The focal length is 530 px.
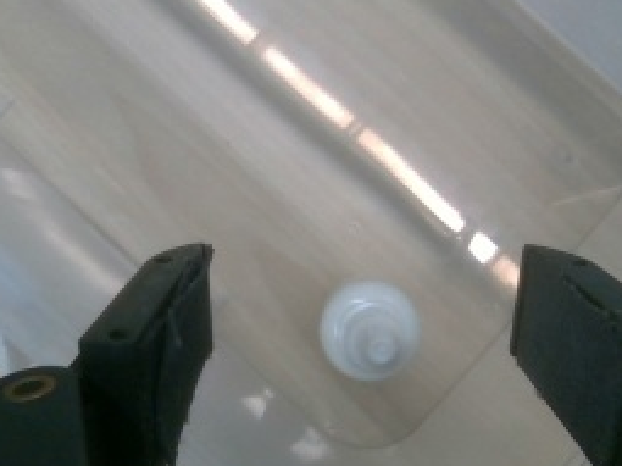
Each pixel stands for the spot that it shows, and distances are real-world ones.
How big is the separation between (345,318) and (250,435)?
0.06 m

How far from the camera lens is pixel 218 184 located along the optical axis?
0.22 meters

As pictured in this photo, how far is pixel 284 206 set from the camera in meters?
0.22

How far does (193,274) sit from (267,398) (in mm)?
136

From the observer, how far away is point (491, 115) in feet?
0.72

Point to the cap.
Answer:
(371,328)

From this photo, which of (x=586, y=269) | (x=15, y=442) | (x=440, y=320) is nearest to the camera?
(x=15, y=442)

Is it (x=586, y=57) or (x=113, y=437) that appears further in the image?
(x=586, y=57)

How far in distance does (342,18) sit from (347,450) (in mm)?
178

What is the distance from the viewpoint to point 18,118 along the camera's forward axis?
0.22m

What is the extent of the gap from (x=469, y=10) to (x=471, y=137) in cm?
5.3

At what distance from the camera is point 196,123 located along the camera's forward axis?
0.22 metres

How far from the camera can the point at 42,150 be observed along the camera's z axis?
221mm

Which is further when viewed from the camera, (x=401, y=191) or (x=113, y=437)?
(x=401, y=191)

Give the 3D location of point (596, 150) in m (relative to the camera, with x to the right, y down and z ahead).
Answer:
(0.117, -0.034, 0.217)

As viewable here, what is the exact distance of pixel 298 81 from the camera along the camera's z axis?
0.22m

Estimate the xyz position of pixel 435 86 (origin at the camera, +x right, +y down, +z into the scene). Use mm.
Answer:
(51, -60, 219)

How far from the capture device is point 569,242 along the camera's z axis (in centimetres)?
21.6
